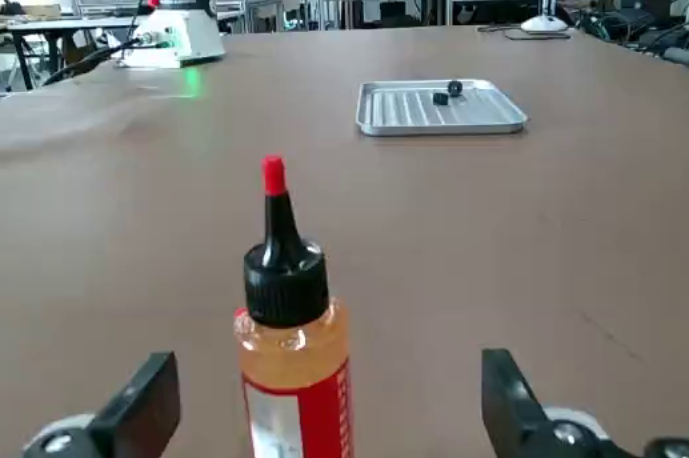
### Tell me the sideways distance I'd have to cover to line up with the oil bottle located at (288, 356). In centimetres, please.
From here, 1.1 centimetres to the left.

